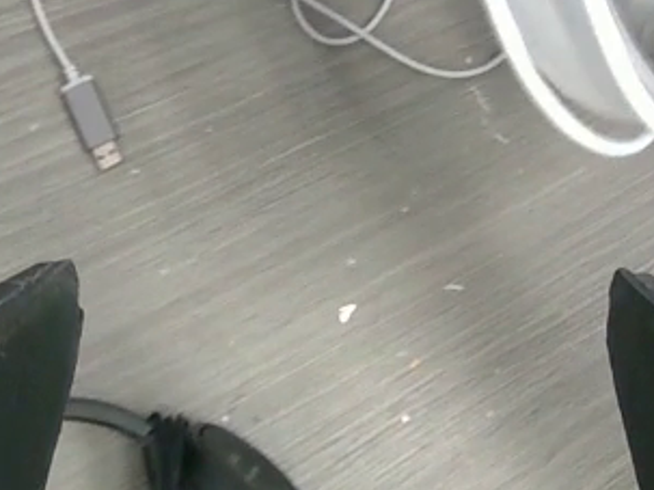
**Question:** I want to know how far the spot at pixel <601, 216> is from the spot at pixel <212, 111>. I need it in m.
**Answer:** roughly 0.24 meters

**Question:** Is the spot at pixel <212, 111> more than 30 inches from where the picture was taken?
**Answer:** no

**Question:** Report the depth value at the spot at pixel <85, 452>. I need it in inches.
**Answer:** Estimated at 18 inches.

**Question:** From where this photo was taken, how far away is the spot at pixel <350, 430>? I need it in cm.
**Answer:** Depth: 49 centimeters.

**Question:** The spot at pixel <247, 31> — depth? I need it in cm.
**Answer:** Estimated at 51 centimeters.

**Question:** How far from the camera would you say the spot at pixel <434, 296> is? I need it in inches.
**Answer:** 20 inches.

